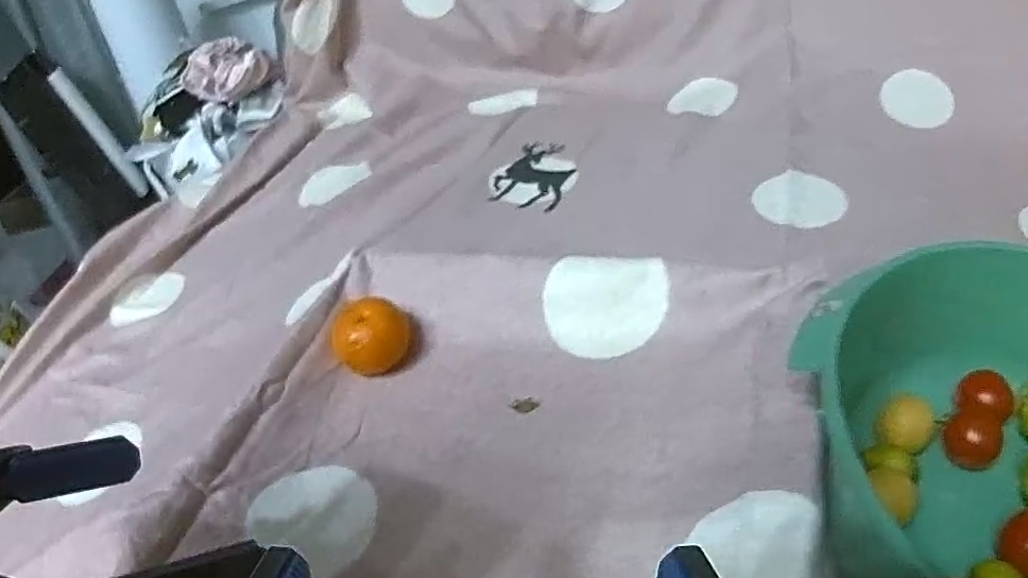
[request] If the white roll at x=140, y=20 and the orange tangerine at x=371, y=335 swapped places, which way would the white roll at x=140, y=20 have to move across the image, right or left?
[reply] right
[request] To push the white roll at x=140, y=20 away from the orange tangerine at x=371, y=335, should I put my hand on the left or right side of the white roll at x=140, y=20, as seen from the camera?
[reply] right
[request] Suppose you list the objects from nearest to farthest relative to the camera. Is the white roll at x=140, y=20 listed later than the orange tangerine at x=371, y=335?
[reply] yes
